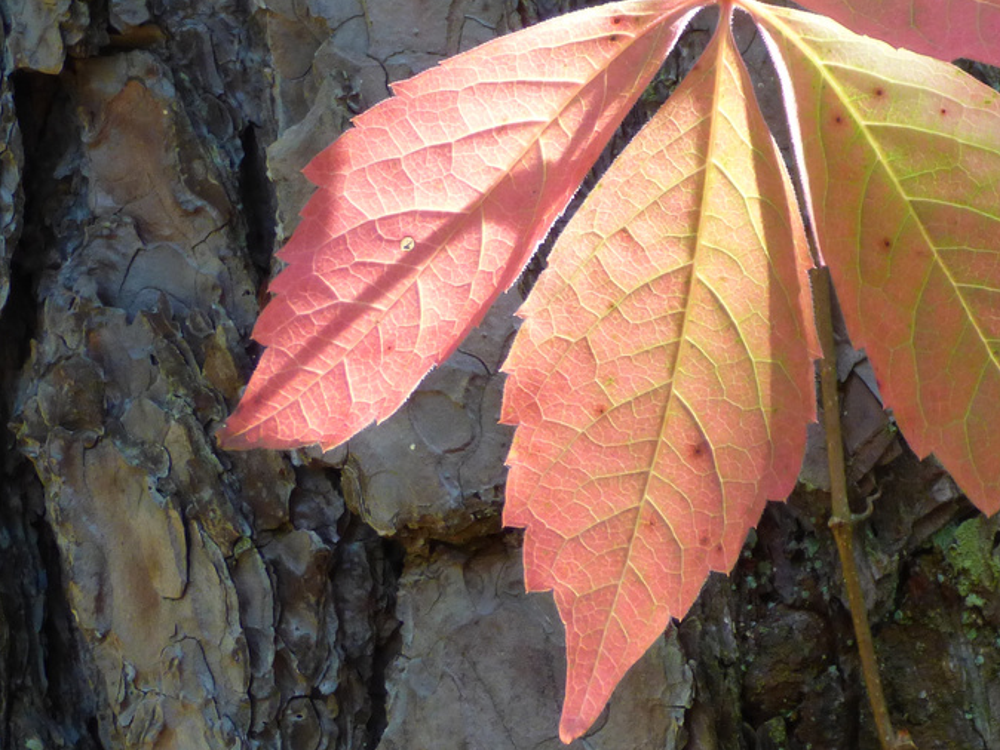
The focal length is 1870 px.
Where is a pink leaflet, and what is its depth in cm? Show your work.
Pixel: (662, 380)
Opposite edges: (573, 738), (727, 27)
Span in the image = √((727 - 573)² + (738 - 27)²) = 727 px
True span ≈ 9.3 cm
Distance from the camera = focal length × true span / span in the image = 1870 × 9.3 / 727 = 23.9 cm
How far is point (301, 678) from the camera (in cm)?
29.8
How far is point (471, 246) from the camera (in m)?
0.24
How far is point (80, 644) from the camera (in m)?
0.31
